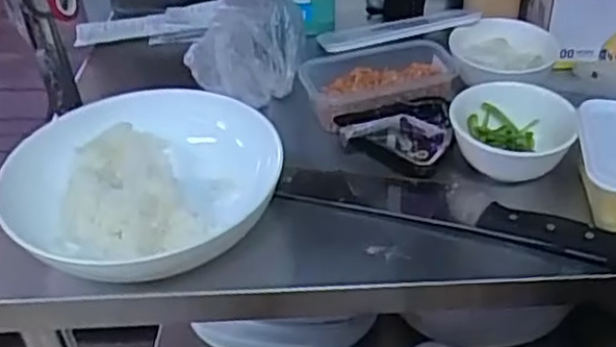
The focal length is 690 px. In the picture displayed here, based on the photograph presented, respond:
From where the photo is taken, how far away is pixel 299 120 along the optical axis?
2.435 ft

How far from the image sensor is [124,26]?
886 mm

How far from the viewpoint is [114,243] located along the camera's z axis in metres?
0.554

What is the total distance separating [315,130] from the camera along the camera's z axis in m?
0.740

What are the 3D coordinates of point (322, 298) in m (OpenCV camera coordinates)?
(0.012, 0.098, 0.547)

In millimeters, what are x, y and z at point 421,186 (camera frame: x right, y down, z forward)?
(105, 11, 621)

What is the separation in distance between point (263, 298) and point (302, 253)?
1.89 inches

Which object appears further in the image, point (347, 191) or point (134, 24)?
point (134, 24)

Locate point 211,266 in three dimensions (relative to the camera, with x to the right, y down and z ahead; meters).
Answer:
(-0.072, 0.071, 0.546)

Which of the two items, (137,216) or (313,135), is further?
(313,135)

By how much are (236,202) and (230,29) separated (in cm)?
20.2

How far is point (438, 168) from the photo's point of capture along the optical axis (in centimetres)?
62.2

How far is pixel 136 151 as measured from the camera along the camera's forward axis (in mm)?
618

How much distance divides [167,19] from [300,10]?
0.175 meters

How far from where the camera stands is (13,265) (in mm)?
560

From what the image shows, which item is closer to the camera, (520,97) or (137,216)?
(137,216)

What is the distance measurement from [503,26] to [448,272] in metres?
0.333

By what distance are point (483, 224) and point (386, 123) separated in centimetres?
12.2

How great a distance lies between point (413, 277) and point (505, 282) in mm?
73

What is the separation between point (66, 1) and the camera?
0.566m

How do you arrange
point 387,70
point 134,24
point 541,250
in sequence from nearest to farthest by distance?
point 541,250, point 387,70, point 134,24

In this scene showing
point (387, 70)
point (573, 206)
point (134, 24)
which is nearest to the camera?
point (573, 206)

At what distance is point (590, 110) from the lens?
59.1 centimetres
